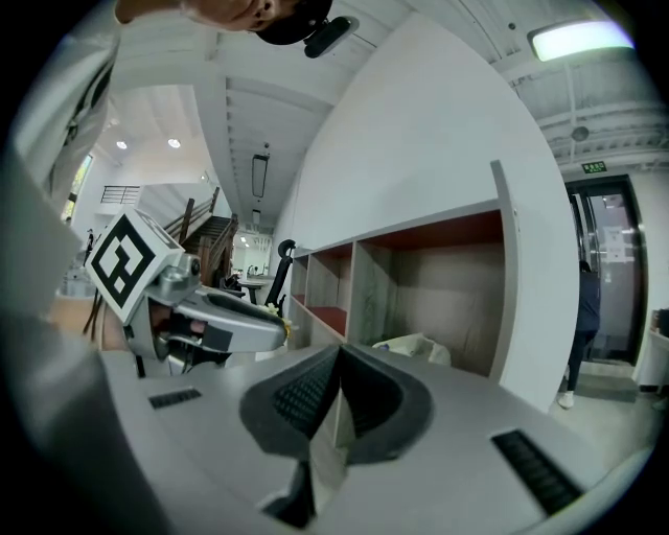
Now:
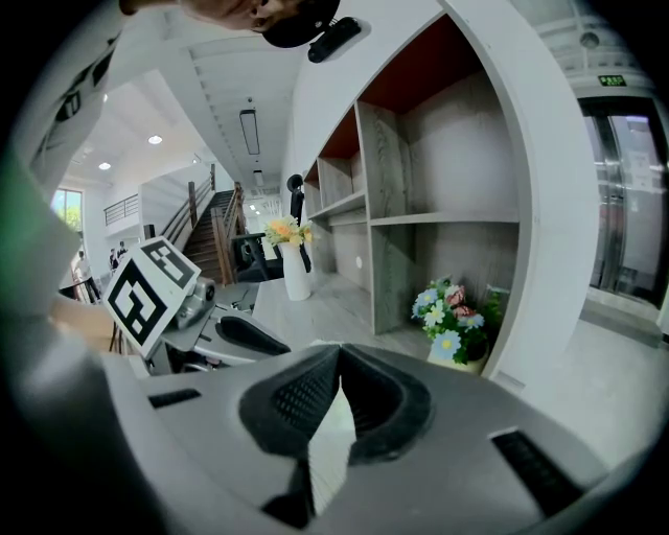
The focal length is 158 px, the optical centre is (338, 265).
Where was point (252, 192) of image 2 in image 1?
[246, 226]
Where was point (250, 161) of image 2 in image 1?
[252, 200]
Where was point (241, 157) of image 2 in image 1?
[245, 194]
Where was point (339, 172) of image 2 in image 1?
[327, 271]
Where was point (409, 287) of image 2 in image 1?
hidden
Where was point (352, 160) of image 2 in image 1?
[343, 261]
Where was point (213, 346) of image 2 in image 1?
moved
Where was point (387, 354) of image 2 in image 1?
on the gripper
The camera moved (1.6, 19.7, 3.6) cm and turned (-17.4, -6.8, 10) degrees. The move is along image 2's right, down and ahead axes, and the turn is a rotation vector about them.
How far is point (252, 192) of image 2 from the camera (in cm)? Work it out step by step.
Match in image 1: (246, 226)
Lens distortion: too large to triangulate
Depth ≈ 410.6 cm
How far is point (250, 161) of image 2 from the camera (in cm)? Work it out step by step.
Match in image 1: (252, 200)
Lens distortion: too large to triangulate
Depth ≈ 302.8 cm
